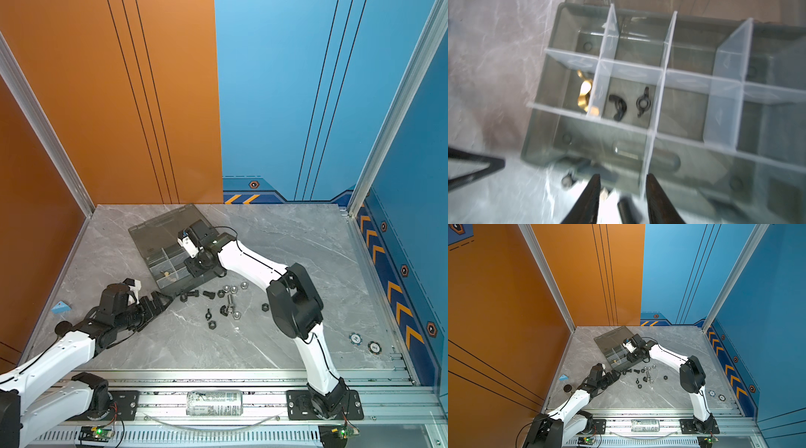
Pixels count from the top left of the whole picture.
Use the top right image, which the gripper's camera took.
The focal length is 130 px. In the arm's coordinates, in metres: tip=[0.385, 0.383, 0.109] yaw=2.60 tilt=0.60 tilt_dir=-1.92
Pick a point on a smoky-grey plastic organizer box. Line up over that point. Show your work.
Smoky-grey plastic organizer box: at (541, 153)
Spot straight below the gripper: (629, 153)
Offset right in the image ≈ -0.123 m
Offset up in the image ≈ 0.002 m
Image right, in the arm's axes = (cos(yaw), sin(yaw)) = (cos(2.60), sin(2.60)) = (-0.857, 0.516)
Image up, in the arm's axes = (-sin(yaw), cos(yaw)) = (-0.516, -0.857)
Move = offset right × image right + offset up × image up = -0.123 × (-0.857, 0.516) + 0.002 × (-0.516, -0.857) = (0.104, -0.065) m
Goal = tip + move = (0.385, 0.383) + (0.104, -0.065) = (0.489, 0.318) m
Distance to move = √(0.104² + (-0.065)²) = 0.123 m
Lined up before moving (within 0.02 m)? 0.123 ≥ 0.02, so no
